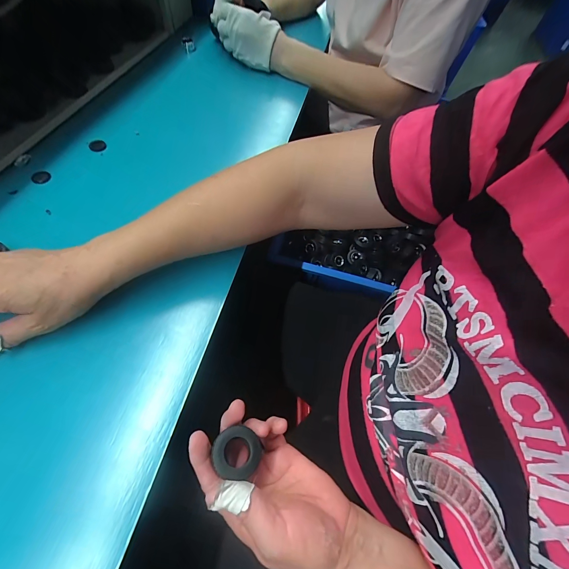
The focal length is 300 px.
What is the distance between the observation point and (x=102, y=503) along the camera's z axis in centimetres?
22.0

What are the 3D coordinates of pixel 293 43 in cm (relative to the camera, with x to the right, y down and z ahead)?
(1.8, -46.6, 57.1)

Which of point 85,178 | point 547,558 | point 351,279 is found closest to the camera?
point 547,558

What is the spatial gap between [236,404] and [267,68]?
25.59 inches

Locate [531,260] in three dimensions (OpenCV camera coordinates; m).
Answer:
(0.149, -0.014, 0.179)

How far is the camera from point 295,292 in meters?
0.536

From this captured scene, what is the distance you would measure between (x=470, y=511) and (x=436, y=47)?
585 millimetres

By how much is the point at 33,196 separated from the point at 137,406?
31.8 centimetres

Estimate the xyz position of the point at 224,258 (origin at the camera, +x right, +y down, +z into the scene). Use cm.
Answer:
(-6.3, -2.7, 31.1)

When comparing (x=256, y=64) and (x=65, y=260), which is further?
(x=256, y=64)

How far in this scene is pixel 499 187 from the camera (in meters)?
0.187

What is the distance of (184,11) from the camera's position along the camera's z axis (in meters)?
0.739

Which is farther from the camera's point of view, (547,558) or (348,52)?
(348,52)

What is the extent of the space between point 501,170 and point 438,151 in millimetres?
51

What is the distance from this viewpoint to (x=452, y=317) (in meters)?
0.227

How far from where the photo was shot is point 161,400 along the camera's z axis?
25.4 cm

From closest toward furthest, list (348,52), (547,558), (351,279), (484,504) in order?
(547,558)
(484,504)
(351,279)
(348,52)

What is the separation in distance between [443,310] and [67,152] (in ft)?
1.737

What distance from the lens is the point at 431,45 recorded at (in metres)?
0.455

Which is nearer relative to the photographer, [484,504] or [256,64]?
[484,504]

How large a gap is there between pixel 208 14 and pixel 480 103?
0.757 m

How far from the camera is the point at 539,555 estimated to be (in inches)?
6.22

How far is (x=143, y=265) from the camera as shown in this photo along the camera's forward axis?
270 millimetres
